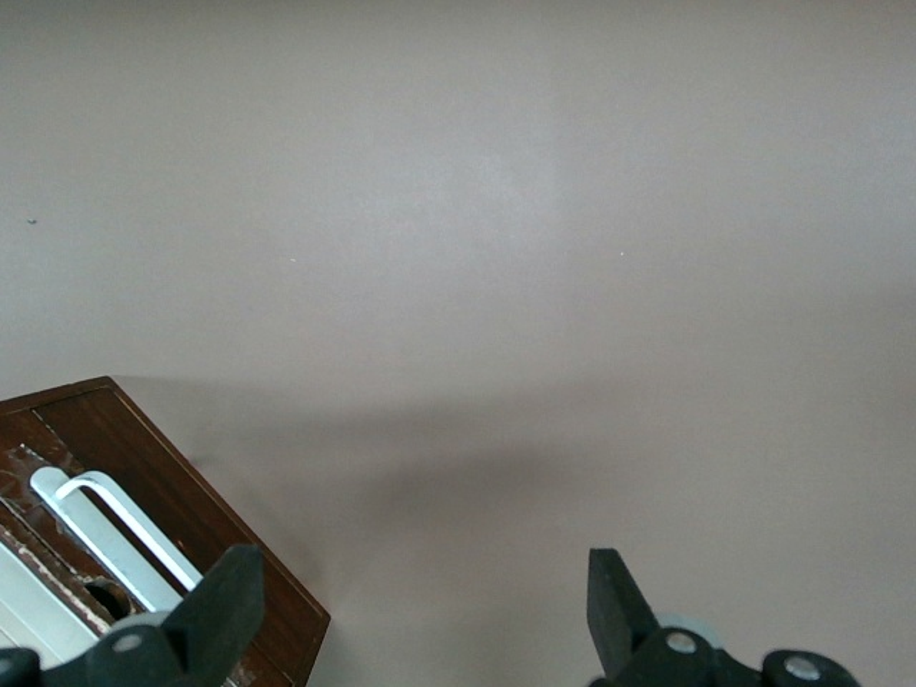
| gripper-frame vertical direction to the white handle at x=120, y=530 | down |
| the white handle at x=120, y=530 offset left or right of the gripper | left 26.1 cm |
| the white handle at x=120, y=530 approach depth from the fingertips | 26.3 cm |
